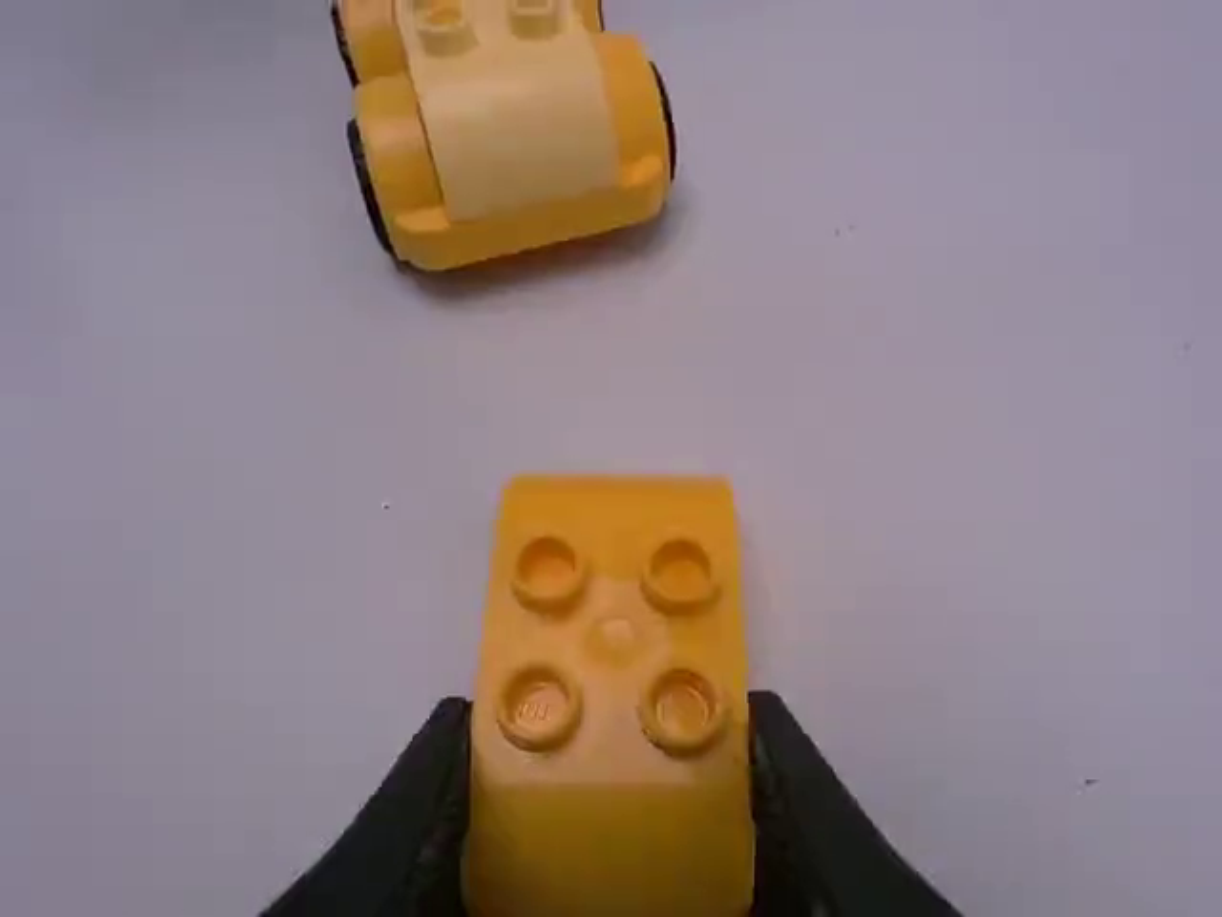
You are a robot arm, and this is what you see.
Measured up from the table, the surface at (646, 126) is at 2.6 centimeters.
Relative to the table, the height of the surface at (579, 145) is 2.6 centimeters.
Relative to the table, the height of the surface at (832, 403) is 0.0 centimeters.
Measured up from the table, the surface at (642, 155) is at 2.2 centimeters.
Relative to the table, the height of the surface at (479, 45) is 3.8 centimeters.
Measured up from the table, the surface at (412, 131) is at 3.1 centimeters.
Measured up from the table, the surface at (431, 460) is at 0.0 centimeters.
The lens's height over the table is 10.8 centimeters.
